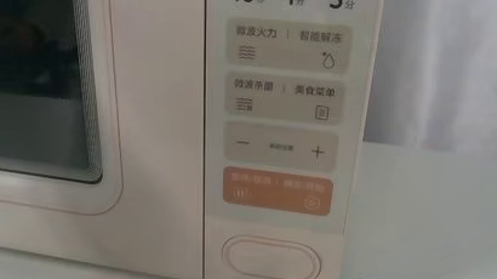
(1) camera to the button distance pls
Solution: 0.279 m
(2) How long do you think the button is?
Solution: 0.058 m
